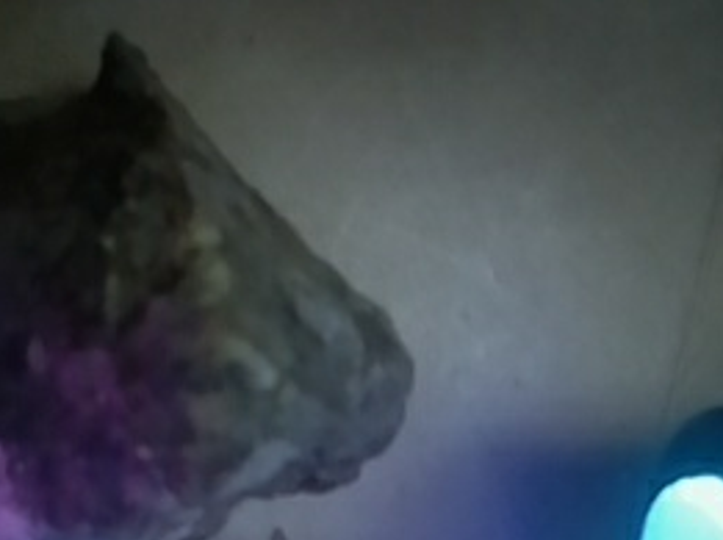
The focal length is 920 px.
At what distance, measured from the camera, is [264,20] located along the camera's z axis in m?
0.090

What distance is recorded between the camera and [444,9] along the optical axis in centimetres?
9.4

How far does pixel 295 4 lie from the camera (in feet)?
0.299

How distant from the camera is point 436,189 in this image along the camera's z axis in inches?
3.72

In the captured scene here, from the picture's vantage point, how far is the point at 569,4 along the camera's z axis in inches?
3.81

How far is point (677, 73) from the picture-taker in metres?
0.099

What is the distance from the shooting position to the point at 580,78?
0.097 meters

